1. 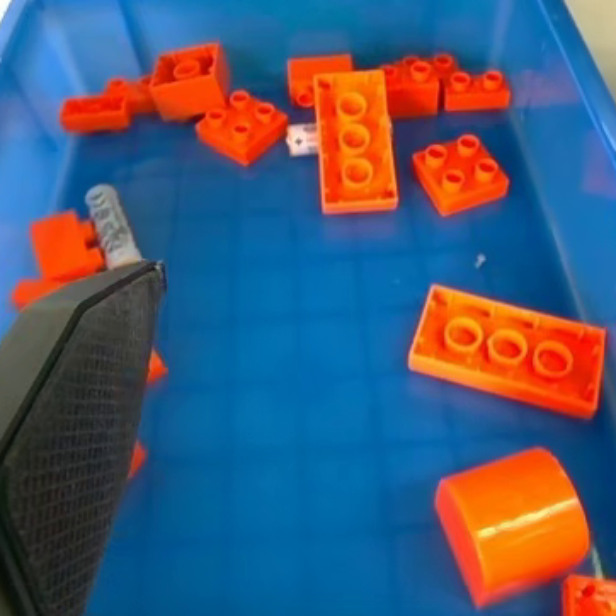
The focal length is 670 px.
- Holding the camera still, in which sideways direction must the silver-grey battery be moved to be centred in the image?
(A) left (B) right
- (B)
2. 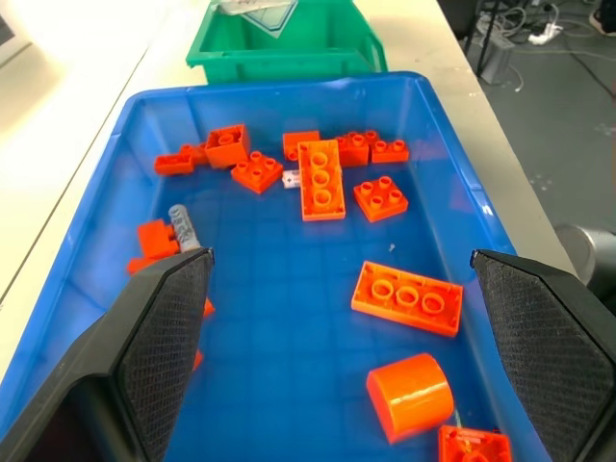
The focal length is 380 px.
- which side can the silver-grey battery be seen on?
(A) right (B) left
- (B)
